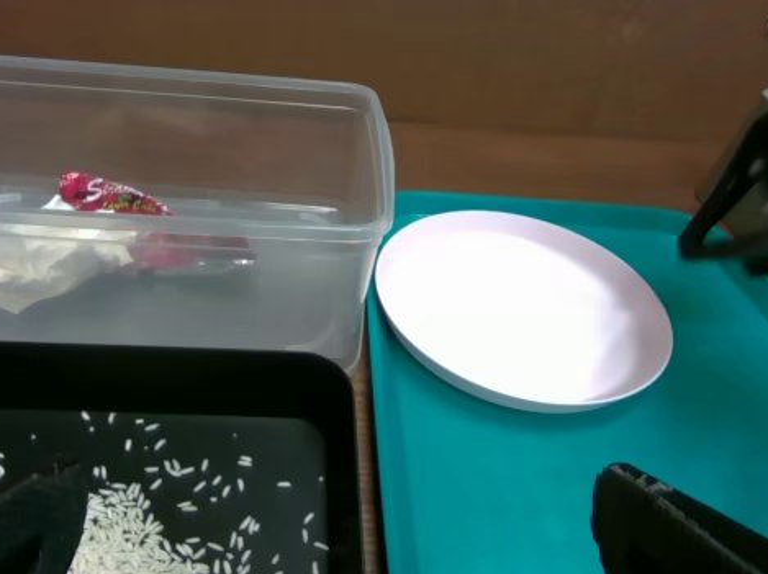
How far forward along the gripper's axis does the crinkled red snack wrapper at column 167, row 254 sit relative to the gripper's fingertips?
0.159 metres.

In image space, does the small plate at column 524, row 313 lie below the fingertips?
Nope.

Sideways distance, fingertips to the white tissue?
Left 0.159 metres.

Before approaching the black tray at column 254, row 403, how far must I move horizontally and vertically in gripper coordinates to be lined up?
Left 0.044 metres, then down 0.095 metres.

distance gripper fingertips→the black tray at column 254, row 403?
0.181 metres.

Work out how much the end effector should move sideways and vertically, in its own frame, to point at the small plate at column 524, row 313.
Right 0.120 metres, then down 0.092 metres.

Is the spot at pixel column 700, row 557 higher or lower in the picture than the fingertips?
Lower.

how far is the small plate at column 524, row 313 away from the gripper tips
0.284 metres.

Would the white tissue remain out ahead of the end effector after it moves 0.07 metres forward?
Yep.

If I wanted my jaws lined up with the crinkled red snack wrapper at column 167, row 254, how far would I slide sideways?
Left 0.081 metres.

